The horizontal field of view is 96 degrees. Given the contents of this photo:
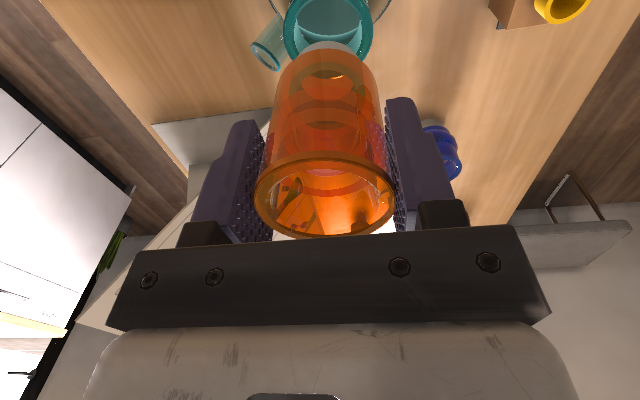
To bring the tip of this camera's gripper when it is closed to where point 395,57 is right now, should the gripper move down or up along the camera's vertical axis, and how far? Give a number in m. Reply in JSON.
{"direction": "up", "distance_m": 0.133}

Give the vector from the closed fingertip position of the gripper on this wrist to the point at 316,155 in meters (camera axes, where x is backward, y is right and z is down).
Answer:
(0.042, -0.004, 0.012)

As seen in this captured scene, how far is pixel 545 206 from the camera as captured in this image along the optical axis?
183.4cm

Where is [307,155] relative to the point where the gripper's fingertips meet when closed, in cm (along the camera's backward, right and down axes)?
(4.1, -0.6, 1.1)

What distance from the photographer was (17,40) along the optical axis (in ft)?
3.712

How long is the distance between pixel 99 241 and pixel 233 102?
5.392 ft

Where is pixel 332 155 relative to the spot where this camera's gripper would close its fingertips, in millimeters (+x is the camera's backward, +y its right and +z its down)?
(42, 1, 12)

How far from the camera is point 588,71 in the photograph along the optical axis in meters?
0.325

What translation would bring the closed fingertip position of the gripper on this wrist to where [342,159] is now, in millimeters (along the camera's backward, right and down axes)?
(42, 4, 13)

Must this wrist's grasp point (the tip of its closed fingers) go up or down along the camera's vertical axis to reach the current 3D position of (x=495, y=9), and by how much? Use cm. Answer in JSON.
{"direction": "up", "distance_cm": 14.9}

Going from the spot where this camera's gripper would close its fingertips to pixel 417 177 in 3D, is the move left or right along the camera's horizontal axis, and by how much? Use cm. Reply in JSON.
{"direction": "right", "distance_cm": 2.6}

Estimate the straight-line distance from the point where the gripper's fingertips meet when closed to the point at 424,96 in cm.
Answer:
28.1

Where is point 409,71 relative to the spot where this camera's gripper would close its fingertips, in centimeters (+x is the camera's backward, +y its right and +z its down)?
(-20.2, 10.1, -12.3)

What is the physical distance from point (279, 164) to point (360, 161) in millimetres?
25

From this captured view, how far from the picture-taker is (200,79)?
348mm

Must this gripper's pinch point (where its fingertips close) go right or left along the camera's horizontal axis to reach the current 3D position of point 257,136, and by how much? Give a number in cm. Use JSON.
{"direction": "left", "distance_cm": 2.9}

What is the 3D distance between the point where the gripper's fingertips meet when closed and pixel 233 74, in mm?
267

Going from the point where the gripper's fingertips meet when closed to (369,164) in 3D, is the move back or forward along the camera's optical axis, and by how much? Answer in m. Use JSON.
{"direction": "back", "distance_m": 0.039}

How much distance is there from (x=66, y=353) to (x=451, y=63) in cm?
269.3

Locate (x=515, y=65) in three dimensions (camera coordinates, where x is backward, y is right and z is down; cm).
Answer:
(-32.2, 21.9, -15.1)
